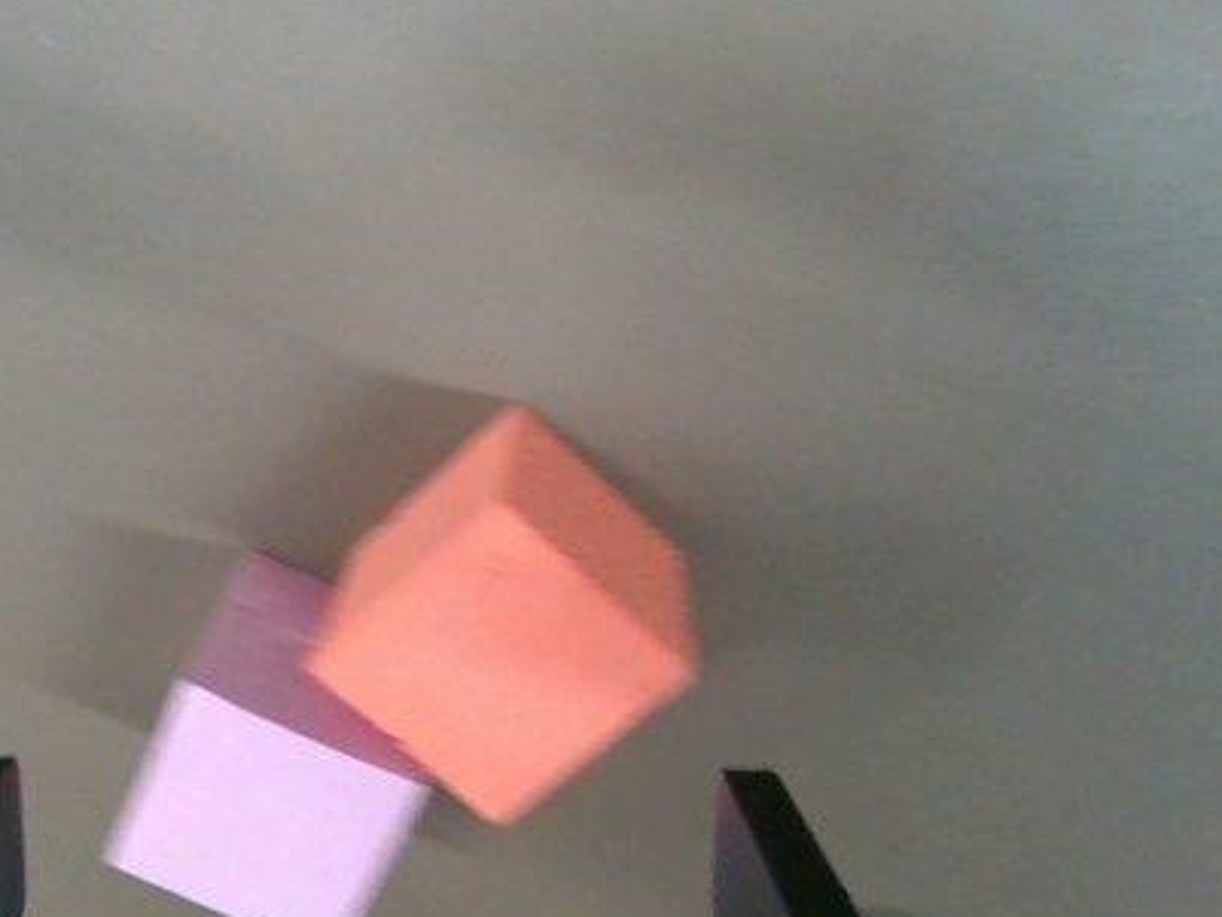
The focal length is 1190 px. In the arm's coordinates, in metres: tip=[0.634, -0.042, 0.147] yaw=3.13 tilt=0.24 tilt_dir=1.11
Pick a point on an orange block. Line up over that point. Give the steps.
Orange block: at (513, 613)
Where the gripper would land: (446, 526)
Error right in the picture ≈ 0.015 m
Error up in the picture ≈ -0.017 m
Picture right, in the arm's axes = (cos(yaw), sin(yaw)) = (cos(3.13), sin(3.13)) = (-1.000, 0.012)
Picture up, in the arm's axes = (-sin(yaw), cos(yaw)) = (-0.012, -1.000)
Move = error right × picture right + error up × picture up = 0.015 × (-1.000, 0.012) + (-0.017) × (-0.012, -1.000) = (-0.015, 0.017) m
Goal = tip + move = (0.634, -0.042) + (-0.015, 0.017) = (0.619, -0.025) m
Distance to move = √((-0.015)² + 0.017²) = 0.023 m
Lined up before moving (within 0.02 m)? 0.023 ≥ 0.02, so no
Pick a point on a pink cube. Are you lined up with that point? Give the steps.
Pink cube: at (269, 811)
Where the gripper would land: (446, 526)
Error right in the picture ≈ -0.042 m
Error up in the picture ≈ -0.071 m
Picture right, in the arm's axes = (cos(yaw), sin(yaw)) = (cos(3.13), sin(3.13)) = (-1.000, 0.012)
Picture up, in the arm's axes = (-sin(yaw), cos(yaw)) = (-0.012, -1.000)
Move = error right × picture right + error up × picture up = -0.042 × (-1.000, 0.012) + (-0.071) × (-0.012, -1.000) = (0.043, 0.070) m
Goal = tip + move = (0.634, -0.042) + (0.043, 0.070) = (0.677, 0.028) m
Distance to move = √(0.043² + 0.070²) = 0.082 m
Lined up (within 0.02 m)? 0.082 ≥ 0.02, so no
